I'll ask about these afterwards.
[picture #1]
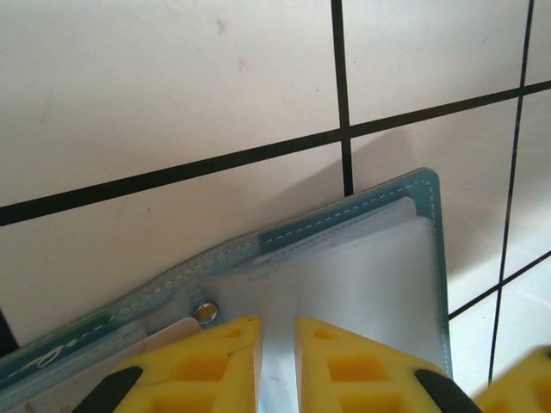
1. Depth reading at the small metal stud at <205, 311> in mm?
91
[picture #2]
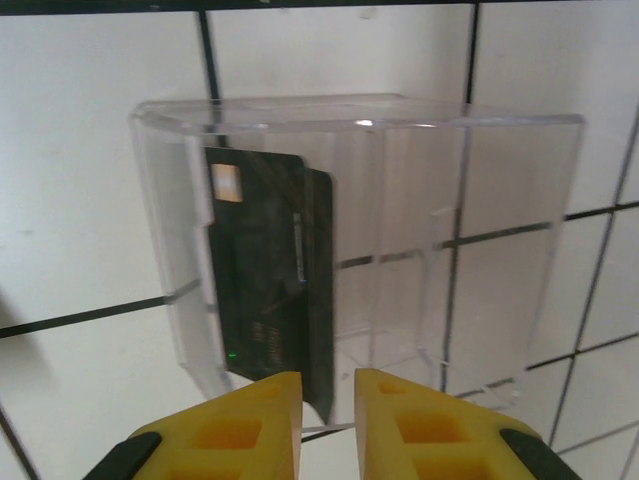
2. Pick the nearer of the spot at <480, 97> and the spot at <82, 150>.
spot at <82, 150>
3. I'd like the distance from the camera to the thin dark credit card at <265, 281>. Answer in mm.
120
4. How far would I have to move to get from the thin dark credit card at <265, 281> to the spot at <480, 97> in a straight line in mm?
117
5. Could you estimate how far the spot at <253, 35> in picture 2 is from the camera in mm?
128
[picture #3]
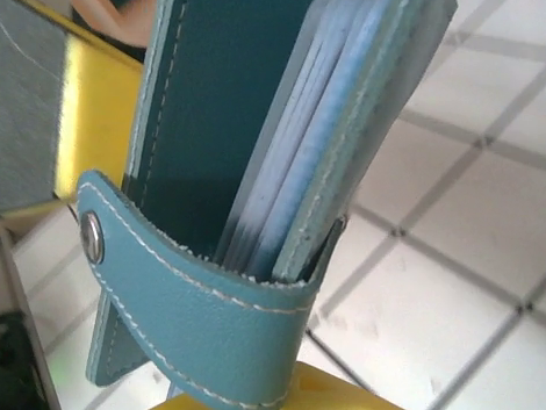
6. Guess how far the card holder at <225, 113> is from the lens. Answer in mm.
90
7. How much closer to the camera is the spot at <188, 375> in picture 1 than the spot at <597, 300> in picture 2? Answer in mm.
167
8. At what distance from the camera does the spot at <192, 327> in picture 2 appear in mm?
158
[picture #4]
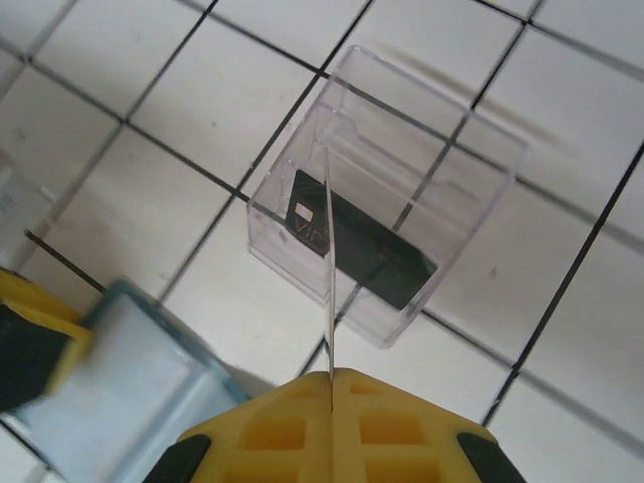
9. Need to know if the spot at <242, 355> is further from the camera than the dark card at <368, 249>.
Yes.
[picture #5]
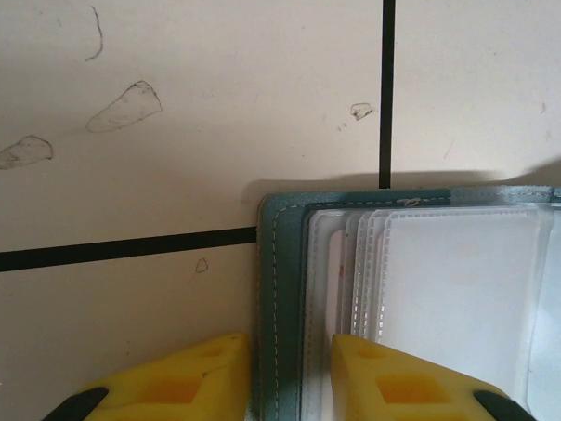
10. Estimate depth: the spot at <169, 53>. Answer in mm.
78
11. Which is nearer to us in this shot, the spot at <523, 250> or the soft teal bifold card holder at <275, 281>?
soft teal bifold card holder at <275, 281>
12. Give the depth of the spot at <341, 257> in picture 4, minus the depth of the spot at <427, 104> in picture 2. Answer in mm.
61
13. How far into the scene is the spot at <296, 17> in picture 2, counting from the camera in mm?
129
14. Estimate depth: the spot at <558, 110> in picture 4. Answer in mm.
247
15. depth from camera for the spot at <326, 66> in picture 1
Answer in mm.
98
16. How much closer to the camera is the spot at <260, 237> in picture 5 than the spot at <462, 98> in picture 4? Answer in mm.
165
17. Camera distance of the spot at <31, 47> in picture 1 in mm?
65
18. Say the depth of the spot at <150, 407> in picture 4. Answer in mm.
234
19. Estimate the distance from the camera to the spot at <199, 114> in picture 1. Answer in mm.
84
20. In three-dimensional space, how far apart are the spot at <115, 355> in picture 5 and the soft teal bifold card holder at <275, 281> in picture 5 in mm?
40
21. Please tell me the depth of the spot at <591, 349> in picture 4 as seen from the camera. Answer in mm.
220
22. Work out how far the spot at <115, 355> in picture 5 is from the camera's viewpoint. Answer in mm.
83
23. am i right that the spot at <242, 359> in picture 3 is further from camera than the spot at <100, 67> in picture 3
No.
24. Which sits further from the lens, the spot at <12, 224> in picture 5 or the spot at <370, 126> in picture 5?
spot at <370, 126> in picture 5
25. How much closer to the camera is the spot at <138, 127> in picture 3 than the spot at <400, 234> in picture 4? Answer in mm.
158
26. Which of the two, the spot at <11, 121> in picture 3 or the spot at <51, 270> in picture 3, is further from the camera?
spot at <51, 270> in picture 3
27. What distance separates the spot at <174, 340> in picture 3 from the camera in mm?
65
